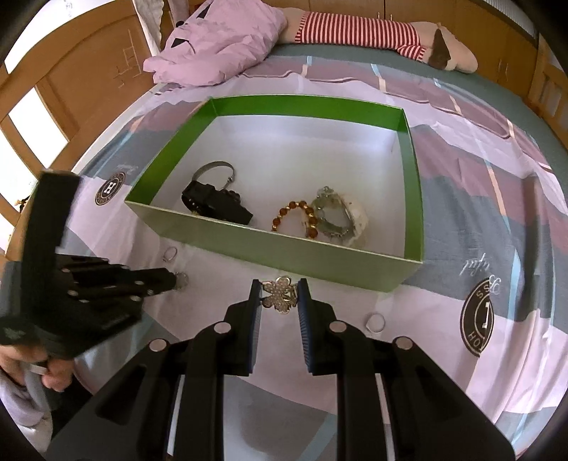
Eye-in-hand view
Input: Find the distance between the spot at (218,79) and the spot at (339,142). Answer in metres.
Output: 0.406 metres.
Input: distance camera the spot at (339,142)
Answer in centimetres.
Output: 27.6 centimetres.
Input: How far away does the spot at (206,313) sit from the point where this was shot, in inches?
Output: 7.4 inches.
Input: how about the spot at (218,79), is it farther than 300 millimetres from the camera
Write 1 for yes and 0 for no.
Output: 1
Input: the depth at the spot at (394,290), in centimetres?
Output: 17.4 centimetres.
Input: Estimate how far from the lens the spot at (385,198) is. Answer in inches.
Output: 8.8 inches.
